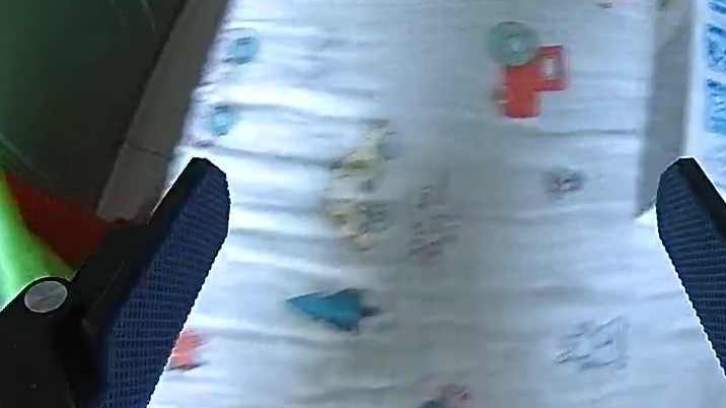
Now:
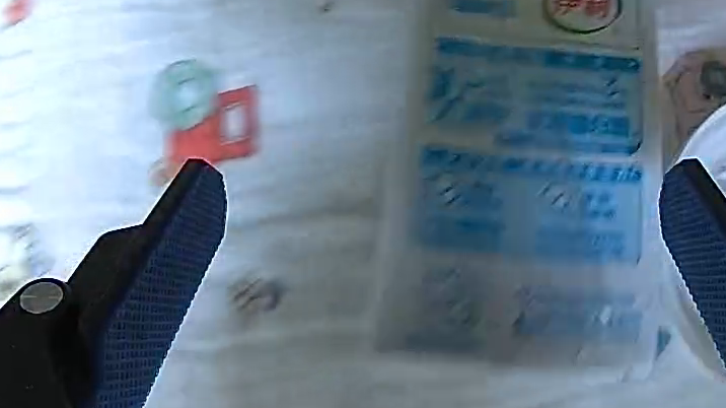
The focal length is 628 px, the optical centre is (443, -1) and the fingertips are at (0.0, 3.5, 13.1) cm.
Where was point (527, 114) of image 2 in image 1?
out of view
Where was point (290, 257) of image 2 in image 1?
[588, 158]
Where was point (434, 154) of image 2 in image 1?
[710, 86]
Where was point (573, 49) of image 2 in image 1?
out of view
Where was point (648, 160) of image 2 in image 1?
out of view
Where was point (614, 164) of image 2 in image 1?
out of view
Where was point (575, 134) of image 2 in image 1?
out of view
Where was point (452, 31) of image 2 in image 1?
[713, 21]
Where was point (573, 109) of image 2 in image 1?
out of view
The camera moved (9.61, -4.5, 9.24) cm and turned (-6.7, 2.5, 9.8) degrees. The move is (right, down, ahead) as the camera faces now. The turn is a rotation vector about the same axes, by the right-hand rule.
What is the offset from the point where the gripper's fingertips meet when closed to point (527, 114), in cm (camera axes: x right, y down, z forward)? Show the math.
In image 1: out of view, so can't triangulate
Estimated depth ≈ 14.3 cm
Right of the camera = (x - centre x) · depth / focal length = (527 - 443) · 14.3 / 628 = 1.9 cm
Down from the camera = (y - centre y) · depth / focal length = (114 - (-1)) · 14.3 / 628 = 2.6 cm
From the fingertips = (right, down, depth) - fingertips = (1.9, 2.6, 14.3) - (0.0, 3.5, 13.1) = (1.9, -0.9, 1.2) cm
Is that point where the fingertips would close? maybe
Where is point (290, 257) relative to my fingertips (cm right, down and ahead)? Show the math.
In image 1: (588, 158)
Lens distortion: too large to triangulate
Estimated depth ≈ 15.8 cm
Right of the camera ≈ -4.2 cm
Down from the camera ≈ 7.1 cm
From the fingertips = (right, down, depth) - fingertips = (-4.2, 7.1, 15.8) - (0.0, 3.5, 13.1) = (-4.2, 3.6, 2.7) cm
Is that point where the fingertips would close? no
